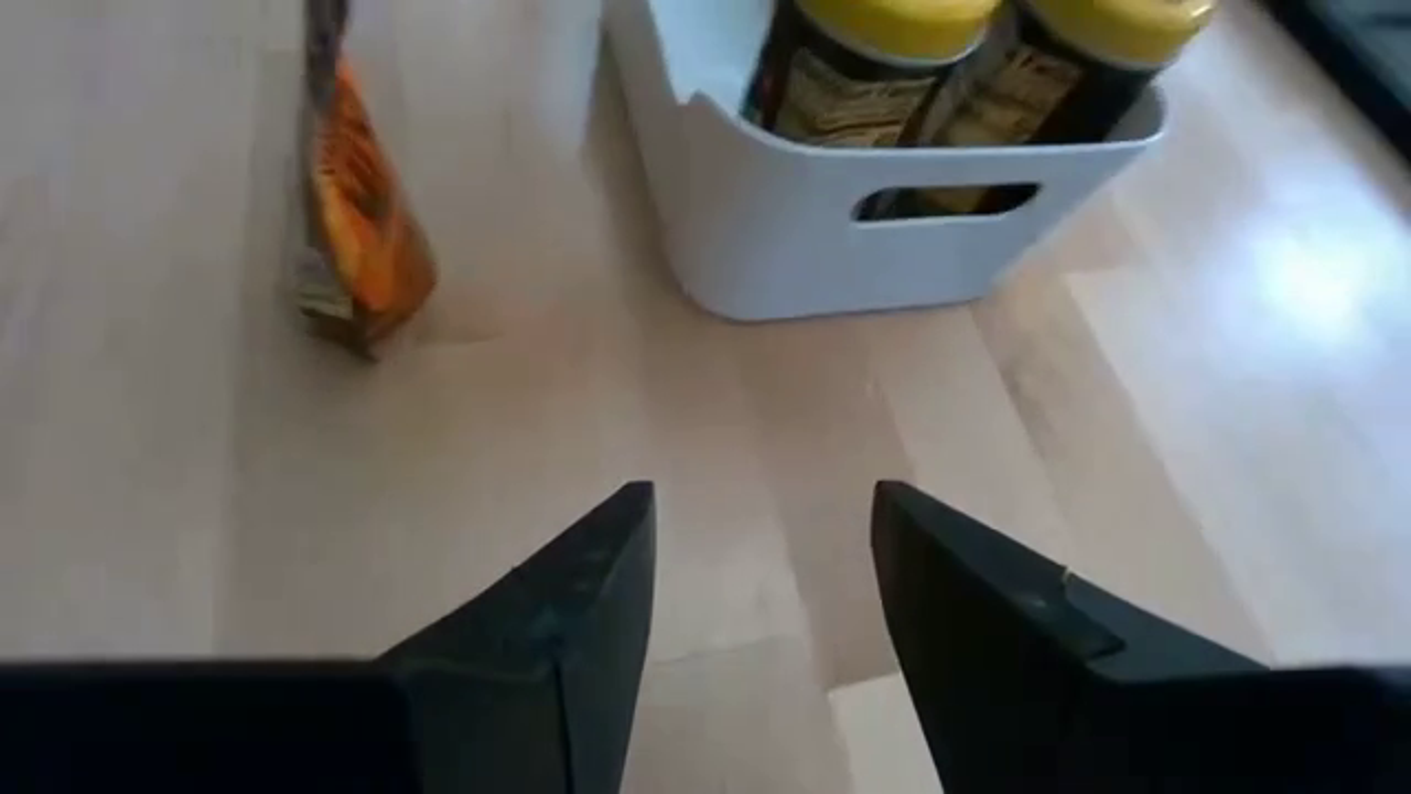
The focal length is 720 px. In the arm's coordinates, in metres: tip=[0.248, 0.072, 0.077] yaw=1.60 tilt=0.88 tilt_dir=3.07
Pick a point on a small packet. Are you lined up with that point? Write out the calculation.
Small packet: at (364, 274)
Going straight down, the gripper lands at: (704, 635)
Gap right in the picture ~ -0.091 m
Gap up in the picture ~ 0.077 m
Picture right, in the arm's axes = (cos(yaw), sin(yaw)) = (cos(1.60), sin(1.60)) = (-0.029, 1.000)
Picture up, in the arm's axes = (-sin(yaw), cos(yaw)) = (-1.000, -0.029)
Move = gap right * picture right + gap up * picture up = -0.091 * (-0.029, 1.000) + 0.077 * (-1.000, -0.029) = (-0.074, -0.093) m
New position = tip + move = (0.248, 0.072) + (-0.074, -0.093) = (0.174, -0.021) m
Distance to move = sqrt((-0.074)**2 + (-0.093)**2) = 0.119 m
Lined up (within 0.02 m)? 0.119 >= 0.02, so no
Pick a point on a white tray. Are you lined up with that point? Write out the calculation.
White tray: at (777, 256)
Going straight down, the gripper lands at: (704, 635)
Gap right in the picture ~ 0.015 m
Gap up in the picture ~ 0.096 m
Picture right, in the arm's axes = (cos(yaw), sin(yaw)) = (cos(1.60), sin(1.60)) = (-0.029, 1.000)
Picture up, in the arm's axes = (-sin(yaw), cos(yaw)) = (-1.000, -0.029)
Move = gap right * picture right + gap up * picture up = 0.015 * (-0.029, 1.000) + 0.096 * (-1.000, -0.029) = (-0.096, 0.012) m
New position = tip + move = (0.248, 0.072) + (-0.096, 0.012) = (0.152, 0.084) m
Distance to move = sqrt((-0.096)**2 + 0.012**2) = 0.097 m
Lined up (within 0.02 m)? 0.097 >= 0.02, so no
